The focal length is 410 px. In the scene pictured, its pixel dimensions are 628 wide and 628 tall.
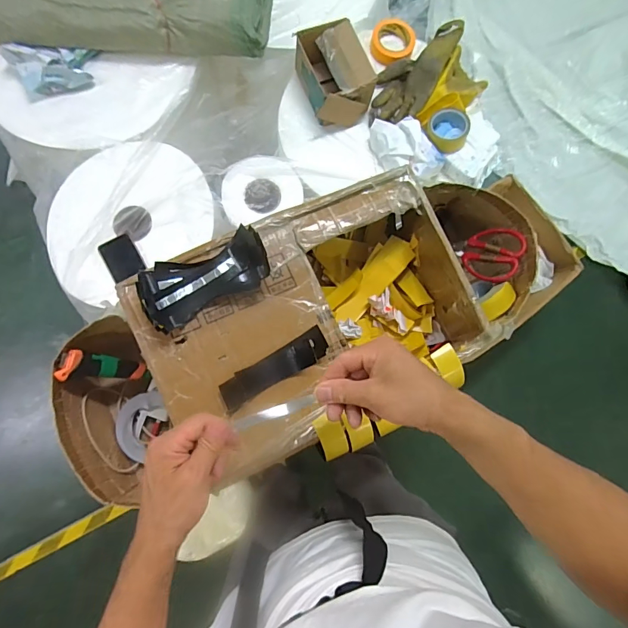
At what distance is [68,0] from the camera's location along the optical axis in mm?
897

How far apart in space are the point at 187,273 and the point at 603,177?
5.511ft

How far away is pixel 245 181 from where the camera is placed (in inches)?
36.89

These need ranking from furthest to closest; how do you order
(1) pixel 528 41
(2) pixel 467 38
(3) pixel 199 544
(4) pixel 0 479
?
(1) pixel 528 41 → (2) pixel 467 38 → (4) pixel 0 479 → (3) pixel 199 544

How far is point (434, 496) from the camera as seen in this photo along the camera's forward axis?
1.381 meters

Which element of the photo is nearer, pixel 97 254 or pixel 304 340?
pixel 304 340

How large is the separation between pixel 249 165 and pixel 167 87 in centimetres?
27.3

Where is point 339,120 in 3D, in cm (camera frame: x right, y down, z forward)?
(6.1, -46.6, 97.9)

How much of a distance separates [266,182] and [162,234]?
263 mm

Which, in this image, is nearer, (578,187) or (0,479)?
(0,479)

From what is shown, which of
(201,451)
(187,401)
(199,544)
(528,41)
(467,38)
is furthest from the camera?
(528,41)

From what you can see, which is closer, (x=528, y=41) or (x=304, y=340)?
(x=304, y=340)

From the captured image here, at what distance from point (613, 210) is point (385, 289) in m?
1.353

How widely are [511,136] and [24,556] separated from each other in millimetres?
2190

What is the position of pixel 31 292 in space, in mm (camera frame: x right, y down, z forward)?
(-958, -72, 1382)

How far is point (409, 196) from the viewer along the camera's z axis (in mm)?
614

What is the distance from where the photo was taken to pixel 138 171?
923 millimetres

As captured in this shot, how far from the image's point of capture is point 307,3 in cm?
100.3

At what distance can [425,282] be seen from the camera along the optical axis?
707mm

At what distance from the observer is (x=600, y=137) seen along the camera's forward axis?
1.566 m

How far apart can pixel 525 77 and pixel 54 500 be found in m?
2.229

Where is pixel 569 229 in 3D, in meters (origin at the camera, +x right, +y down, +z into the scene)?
(0.928, -0.306, 1.478)

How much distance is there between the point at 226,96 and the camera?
109.4 centimetres
